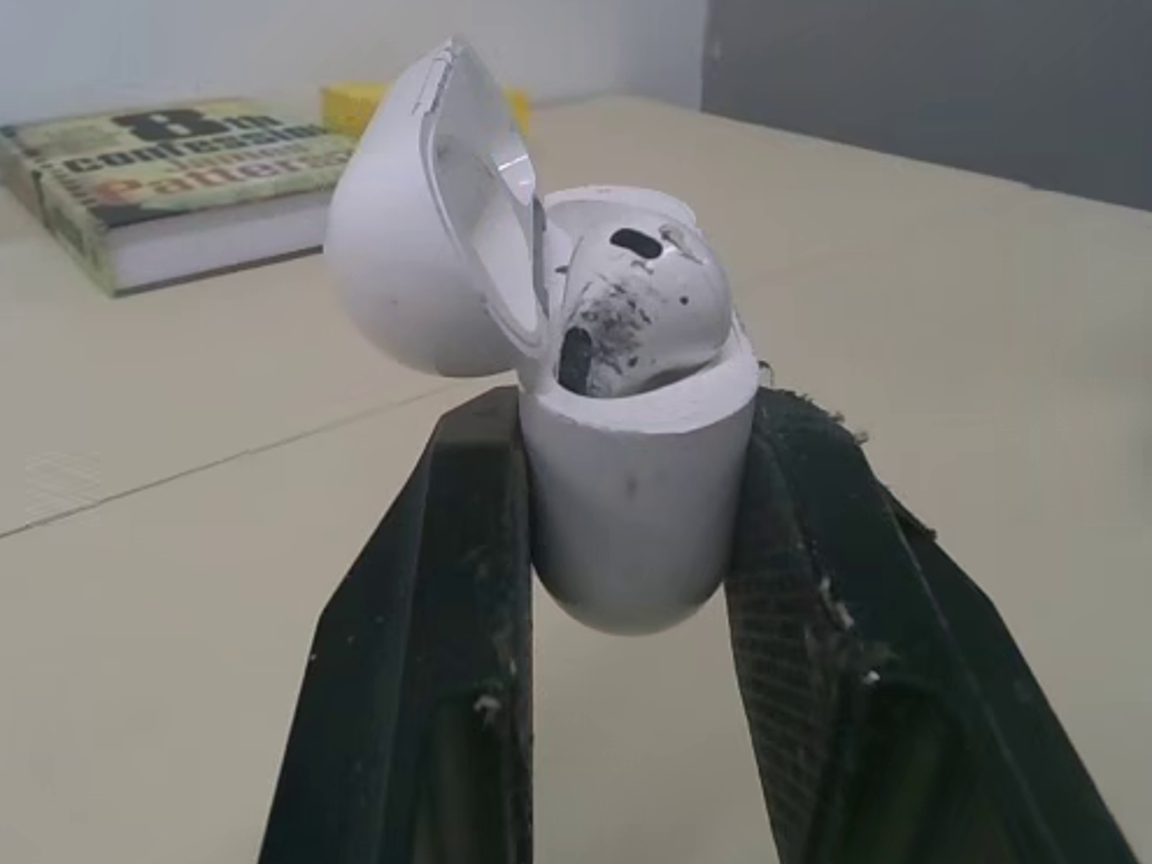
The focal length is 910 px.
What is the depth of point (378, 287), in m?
0.07
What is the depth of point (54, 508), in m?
0.26
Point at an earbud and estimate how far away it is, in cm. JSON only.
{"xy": [648, 303], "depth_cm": 7.4}
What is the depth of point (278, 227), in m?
0.45
